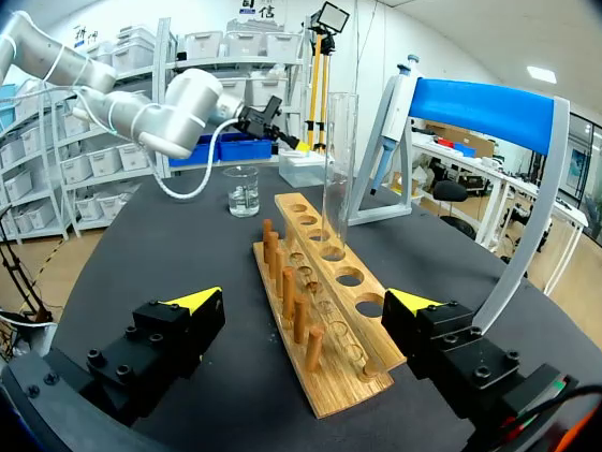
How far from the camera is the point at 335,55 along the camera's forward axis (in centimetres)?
195.3

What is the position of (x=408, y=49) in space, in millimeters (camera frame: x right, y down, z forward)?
(1473, -2389, 2135)

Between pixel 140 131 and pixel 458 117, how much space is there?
1.687ft

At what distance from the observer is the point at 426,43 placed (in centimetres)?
212.9

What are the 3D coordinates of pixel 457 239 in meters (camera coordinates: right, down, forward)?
(0.297, 0.031, 0.356)

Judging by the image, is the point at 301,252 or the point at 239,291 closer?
the point at 239,291

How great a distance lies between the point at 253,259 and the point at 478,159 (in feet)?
6.647

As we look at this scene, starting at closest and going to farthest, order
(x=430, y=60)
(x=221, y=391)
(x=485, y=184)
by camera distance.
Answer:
(x=221, y=391), (x=430, y=60), (x=485, y=184)

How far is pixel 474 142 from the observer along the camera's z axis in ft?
7.306

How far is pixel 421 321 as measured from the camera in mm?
69

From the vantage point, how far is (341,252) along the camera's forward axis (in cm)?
18.5

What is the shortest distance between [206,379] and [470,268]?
380 mm

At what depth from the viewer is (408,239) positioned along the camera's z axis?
36.1 centimetres

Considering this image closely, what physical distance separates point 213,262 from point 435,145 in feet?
6.783

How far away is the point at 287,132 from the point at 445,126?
2.270m

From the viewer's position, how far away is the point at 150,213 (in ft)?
1.365

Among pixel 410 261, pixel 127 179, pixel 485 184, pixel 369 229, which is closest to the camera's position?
pixel 410 261

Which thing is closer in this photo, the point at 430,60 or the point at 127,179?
the point at 127,179

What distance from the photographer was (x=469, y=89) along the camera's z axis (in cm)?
18.3

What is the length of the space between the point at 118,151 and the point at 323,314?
2137 millimetres

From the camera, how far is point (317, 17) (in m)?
1.111

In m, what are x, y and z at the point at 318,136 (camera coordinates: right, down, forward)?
(0.163, -0.849, 2.043)

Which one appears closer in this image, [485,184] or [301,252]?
[301,252]
